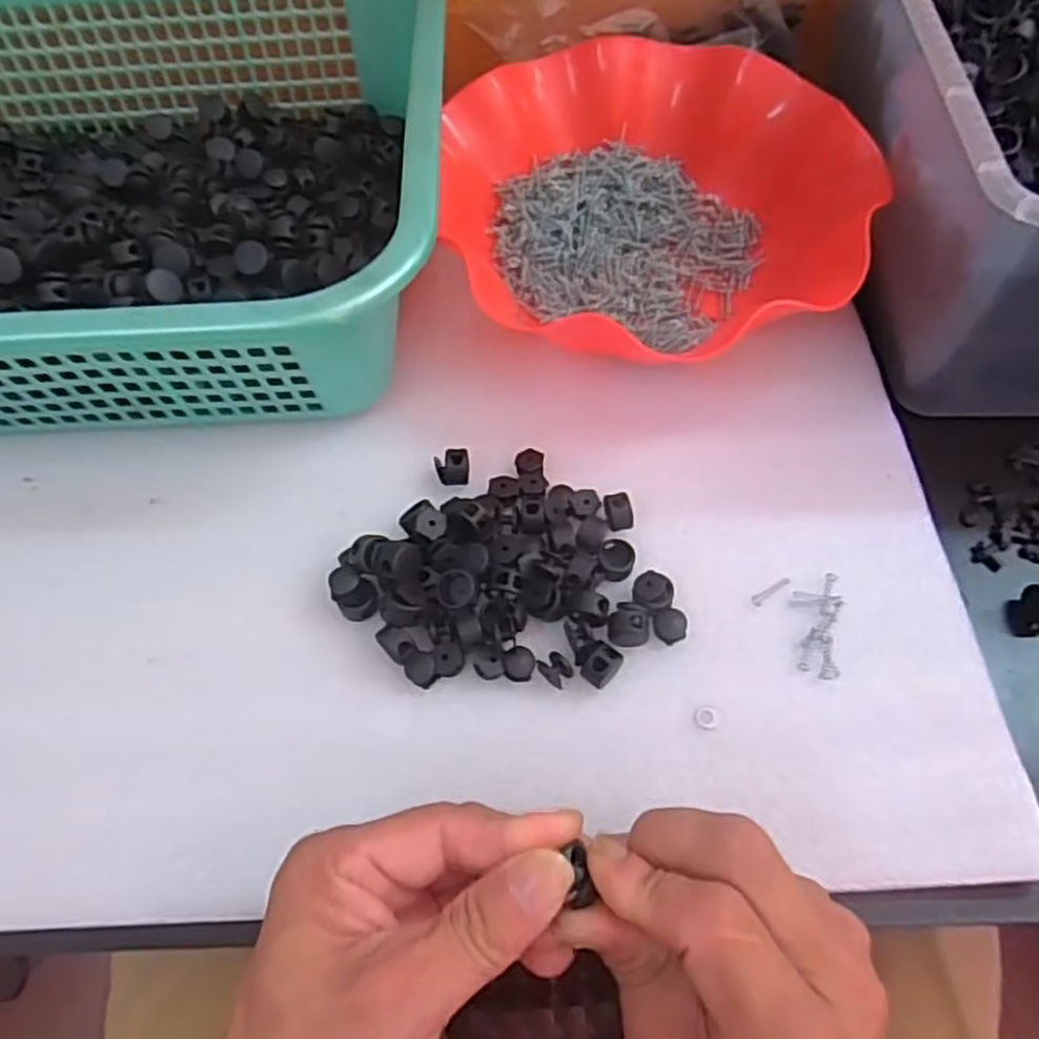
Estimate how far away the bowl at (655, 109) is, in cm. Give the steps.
Opposite edges: (440, 197), (891, 197)
Real size: about 24.1 cm
Size in pixels = 891 - 440 = 451 px
Focal length: about 780 px
Depth = focal length * real size / size in pixels = 780 * 24.1 / 451 = 41.7 cm
